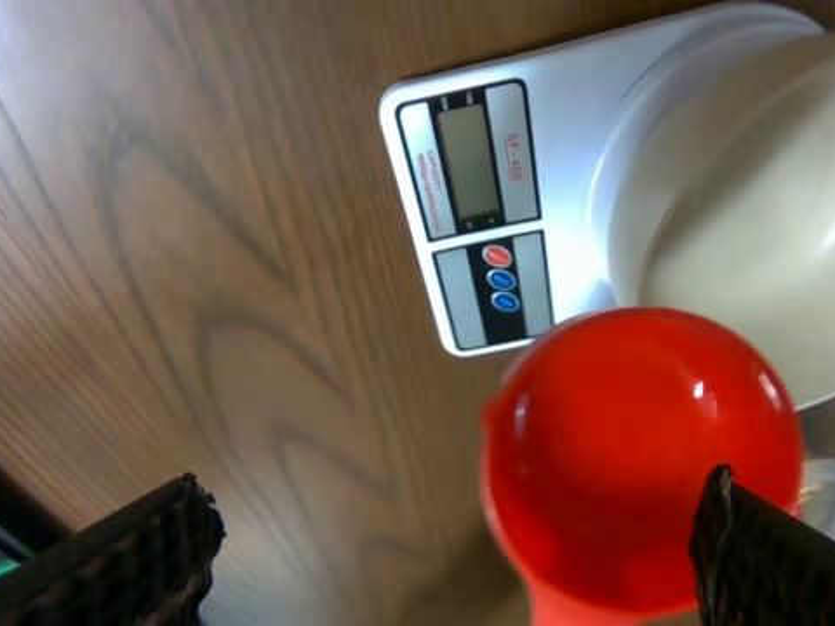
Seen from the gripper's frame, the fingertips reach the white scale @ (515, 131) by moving 2.5 cm to the right, 3.5 cm up and 18.3 cm forward.
